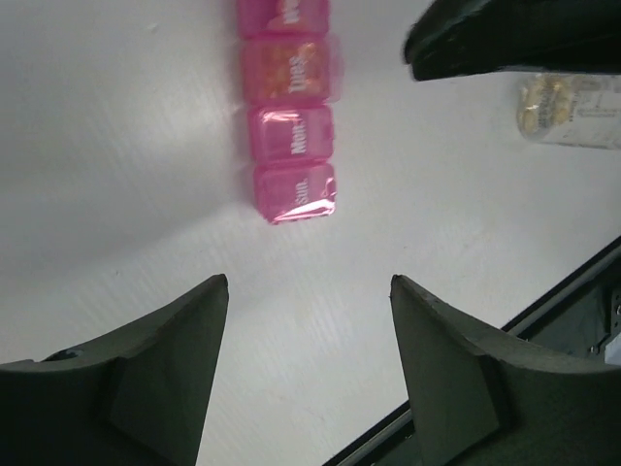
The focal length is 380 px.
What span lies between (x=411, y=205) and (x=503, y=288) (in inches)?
5.49

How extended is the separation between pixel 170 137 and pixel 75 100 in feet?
0.130

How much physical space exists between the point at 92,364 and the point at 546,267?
0.385 m

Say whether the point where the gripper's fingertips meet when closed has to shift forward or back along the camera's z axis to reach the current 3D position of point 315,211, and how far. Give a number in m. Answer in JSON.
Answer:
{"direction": "forward", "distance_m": 0.048}

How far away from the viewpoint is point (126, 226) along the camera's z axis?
0.183 meters

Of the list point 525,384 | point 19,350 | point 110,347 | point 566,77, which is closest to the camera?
point 525,384

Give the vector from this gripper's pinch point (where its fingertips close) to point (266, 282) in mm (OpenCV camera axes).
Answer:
(-24, 6, 76)

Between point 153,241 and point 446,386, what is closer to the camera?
point 446,386

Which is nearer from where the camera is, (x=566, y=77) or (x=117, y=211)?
(x=117, y=211)

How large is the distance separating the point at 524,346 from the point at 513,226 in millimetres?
266

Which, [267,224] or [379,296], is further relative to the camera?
[379,296]

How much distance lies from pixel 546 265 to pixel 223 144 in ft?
1.035

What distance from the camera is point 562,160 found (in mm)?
318

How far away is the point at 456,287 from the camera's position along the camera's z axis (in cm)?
30.3

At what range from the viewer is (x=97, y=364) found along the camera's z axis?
0.217 ft

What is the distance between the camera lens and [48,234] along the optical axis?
0.556 ft

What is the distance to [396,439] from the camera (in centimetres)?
32.8

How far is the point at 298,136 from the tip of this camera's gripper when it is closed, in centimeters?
7.5

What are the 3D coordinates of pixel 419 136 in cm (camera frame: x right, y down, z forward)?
(7.1, -6.8, 24.5)

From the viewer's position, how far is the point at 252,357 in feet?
0.776

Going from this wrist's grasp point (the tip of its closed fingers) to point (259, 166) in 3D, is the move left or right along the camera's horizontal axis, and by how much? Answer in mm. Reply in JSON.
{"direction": "left", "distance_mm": 23}

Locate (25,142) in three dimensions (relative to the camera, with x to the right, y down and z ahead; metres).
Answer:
(-0.116, -0.041, 0.156)

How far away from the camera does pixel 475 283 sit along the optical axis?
312 millimetres

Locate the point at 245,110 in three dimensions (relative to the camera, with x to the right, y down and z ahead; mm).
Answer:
(-32, -66, 191)

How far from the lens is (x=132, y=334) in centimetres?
8.9

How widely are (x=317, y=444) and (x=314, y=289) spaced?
127mm

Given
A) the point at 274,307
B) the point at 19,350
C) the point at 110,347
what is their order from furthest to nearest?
the point at 274,307 → the point at 19,350 → the point at 110,347
